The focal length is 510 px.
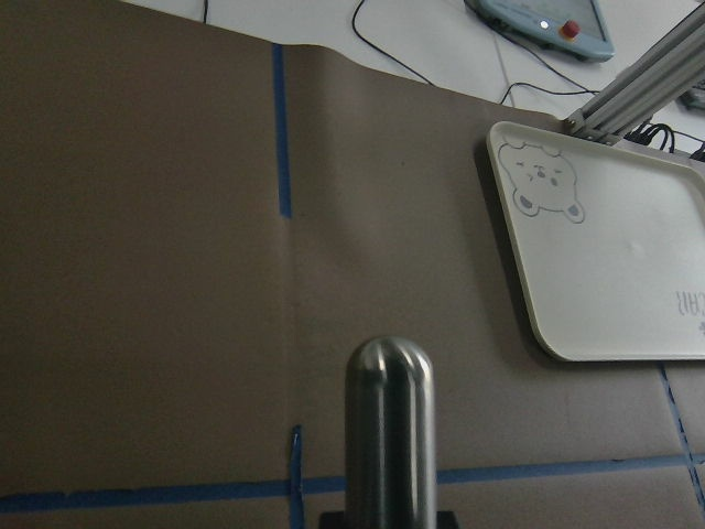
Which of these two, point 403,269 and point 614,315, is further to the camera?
point 614,315

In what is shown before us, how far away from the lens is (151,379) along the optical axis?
1.059ft

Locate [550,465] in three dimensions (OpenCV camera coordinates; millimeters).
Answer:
(164, 165, 425)

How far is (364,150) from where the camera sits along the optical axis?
47.7 centimetres

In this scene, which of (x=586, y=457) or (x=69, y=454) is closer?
(x=69, y=454)

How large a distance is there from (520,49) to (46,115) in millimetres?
753

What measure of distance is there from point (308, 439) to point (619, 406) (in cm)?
31.4

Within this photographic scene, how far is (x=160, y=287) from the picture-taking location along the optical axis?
1.141 ft

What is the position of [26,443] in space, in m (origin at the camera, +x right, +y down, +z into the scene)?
(-0.181, 0.098, 0.283)

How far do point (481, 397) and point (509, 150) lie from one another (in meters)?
0.279

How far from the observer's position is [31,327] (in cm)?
30.6

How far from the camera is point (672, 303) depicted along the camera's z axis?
58.0 centimetres

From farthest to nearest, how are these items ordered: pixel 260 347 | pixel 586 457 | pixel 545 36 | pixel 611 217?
pixel 545 36 > pixel 611 217 > pixel 586 457 > pixel 260 347

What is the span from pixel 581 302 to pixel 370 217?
9.39 inches

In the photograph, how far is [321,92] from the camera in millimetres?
484

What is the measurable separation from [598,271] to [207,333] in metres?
0.414

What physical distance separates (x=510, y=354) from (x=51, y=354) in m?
0.353

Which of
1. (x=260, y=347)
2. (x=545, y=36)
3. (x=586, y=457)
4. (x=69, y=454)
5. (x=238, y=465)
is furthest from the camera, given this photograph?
(x=545, y=36)

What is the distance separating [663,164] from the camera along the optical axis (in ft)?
2.220

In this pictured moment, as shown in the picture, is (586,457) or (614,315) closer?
(586,457)

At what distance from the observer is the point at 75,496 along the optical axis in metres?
0.283

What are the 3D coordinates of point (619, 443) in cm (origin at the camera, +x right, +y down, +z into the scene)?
(24.3, 16.1, 46.7)

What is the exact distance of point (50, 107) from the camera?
0.366 metres
